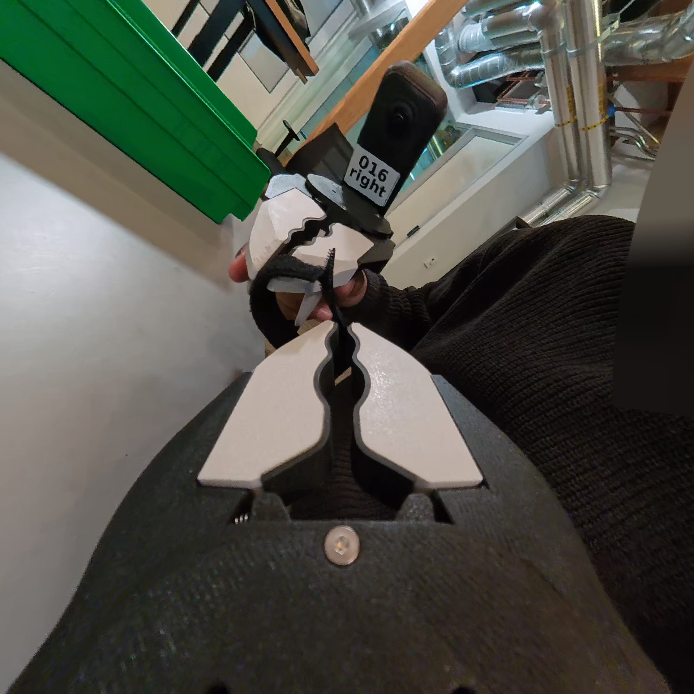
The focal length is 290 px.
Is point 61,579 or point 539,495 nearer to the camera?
point 539,495

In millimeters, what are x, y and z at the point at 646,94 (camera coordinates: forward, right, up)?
(2358, 2425, 2045)

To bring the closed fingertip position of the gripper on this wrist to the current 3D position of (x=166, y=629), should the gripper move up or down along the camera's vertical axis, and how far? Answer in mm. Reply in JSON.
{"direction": "down", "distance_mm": 49}

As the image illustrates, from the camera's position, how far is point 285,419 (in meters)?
0.079

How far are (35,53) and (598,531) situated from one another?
536mm

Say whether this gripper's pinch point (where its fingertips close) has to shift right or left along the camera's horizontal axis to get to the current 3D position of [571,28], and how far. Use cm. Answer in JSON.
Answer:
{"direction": "right", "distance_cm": 141.9}

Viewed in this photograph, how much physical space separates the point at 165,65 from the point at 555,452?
17.56 inches

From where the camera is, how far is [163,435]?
0.548 ft

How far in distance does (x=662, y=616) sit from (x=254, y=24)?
8.755 feet

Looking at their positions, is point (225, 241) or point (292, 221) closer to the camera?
point (292, 221)

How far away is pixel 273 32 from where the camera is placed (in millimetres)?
1332

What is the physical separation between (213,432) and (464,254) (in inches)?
137.15

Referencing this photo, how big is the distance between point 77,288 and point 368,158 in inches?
8.37

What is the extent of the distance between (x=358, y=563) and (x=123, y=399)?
170mm

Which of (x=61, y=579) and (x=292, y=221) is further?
(x=292, y=221)

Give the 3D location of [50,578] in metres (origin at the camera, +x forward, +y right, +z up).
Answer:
(0.105, -0.107, -0.083)

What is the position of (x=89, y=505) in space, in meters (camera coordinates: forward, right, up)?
(0.124, -0.110, -0.068)

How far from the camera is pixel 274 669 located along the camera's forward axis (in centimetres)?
3.8

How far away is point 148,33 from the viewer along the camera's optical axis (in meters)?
0.382

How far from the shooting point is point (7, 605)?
9.5 centimetres

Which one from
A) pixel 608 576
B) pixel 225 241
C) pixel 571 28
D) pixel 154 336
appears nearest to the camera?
pixel 608 576

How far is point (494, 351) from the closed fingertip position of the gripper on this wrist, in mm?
155

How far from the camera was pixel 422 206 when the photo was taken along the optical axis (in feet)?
11.353

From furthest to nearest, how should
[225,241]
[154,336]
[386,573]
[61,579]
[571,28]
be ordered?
[571,28]
[225,241]
[154,336]
[61,579]
[386,573]

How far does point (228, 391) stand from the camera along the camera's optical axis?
0.088 meters

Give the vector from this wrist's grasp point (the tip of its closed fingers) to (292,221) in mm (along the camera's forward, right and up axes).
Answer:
(12, -27, 58)

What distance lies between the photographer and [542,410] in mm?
184
